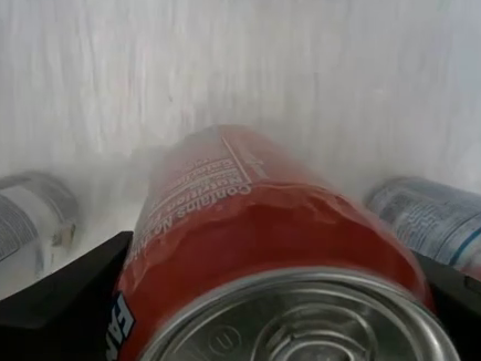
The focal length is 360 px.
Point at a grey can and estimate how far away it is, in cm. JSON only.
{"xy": [299, 323], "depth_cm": 6.4}
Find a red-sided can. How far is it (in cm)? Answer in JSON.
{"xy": [258, 248], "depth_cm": 6.3}
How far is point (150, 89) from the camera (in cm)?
17.8
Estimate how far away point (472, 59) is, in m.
0.175
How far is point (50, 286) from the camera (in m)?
0.071
